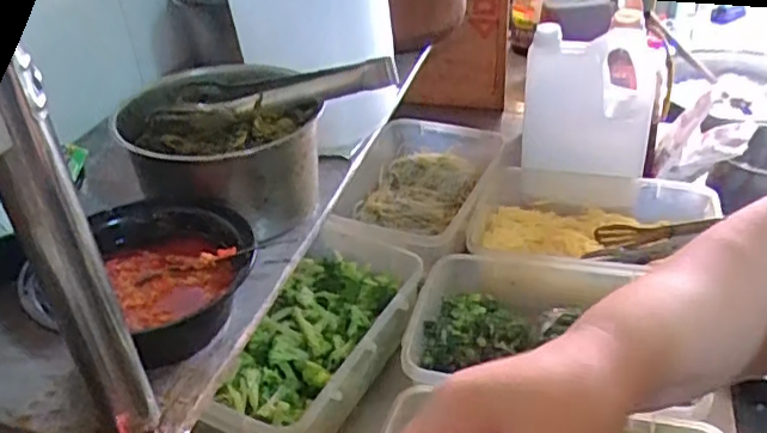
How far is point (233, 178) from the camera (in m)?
0.605
